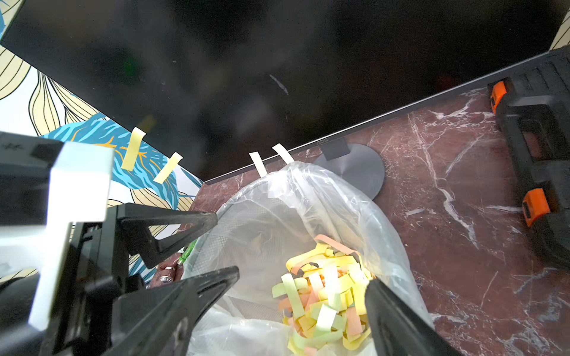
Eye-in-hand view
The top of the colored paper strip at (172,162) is 28.0 cm above the tabletop.
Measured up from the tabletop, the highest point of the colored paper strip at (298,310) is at 9.4 cm.
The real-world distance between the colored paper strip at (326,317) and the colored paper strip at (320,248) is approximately 11.1 cm.
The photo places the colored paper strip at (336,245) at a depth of 34.1 cm.
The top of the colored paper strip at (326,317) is 13.3 cm above the tabletop.
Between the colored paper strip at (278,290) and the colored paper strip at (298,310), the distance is 4.9 cm.
